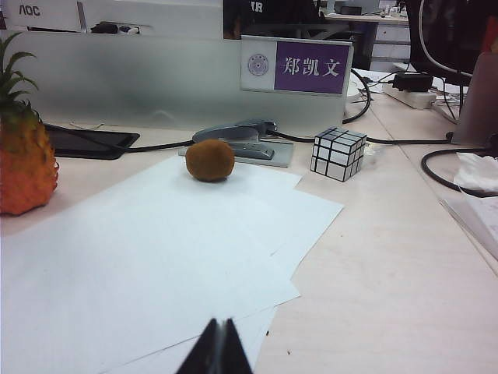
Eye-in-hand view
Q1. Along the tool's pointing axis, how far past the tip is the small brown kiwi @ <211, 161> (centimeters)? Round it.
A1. Approximately 36 centimeters.

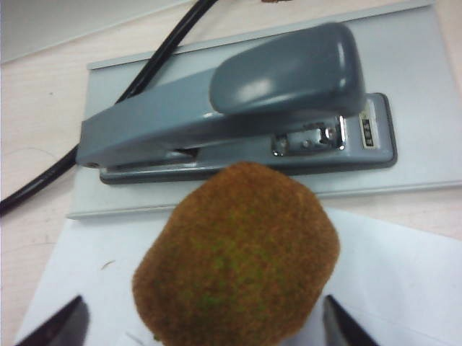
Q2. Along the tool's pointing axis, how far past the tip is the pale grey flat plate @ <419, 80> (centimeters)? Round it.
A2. Approximately 8 centimeters.

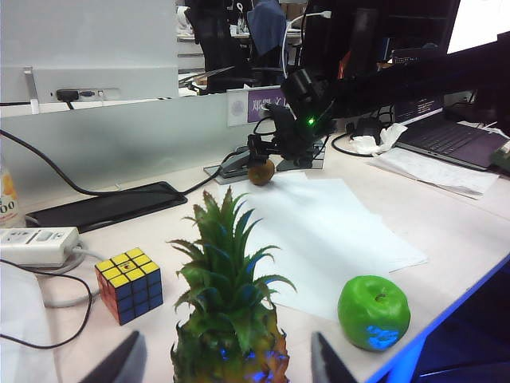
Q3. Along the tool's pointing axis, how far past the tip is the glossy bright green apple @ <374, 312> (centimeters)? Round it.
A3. Approximately 22 centimeters.

